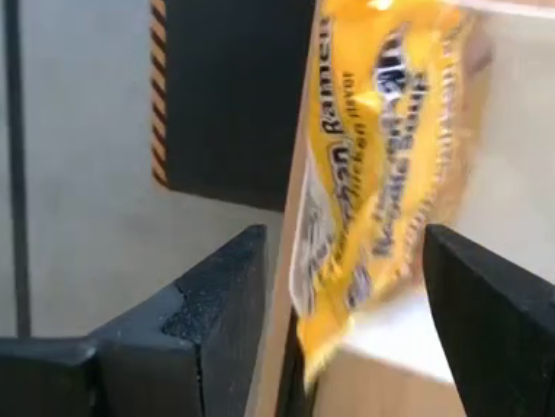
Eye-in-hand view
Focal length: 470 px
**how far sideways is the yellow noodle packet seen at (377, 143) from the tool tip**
1.3cm to the right.

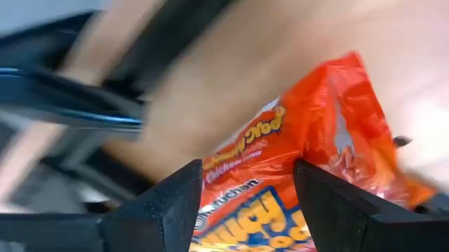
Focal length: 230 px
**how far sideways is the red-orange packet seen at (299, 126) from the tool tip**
2.1cm to the right.

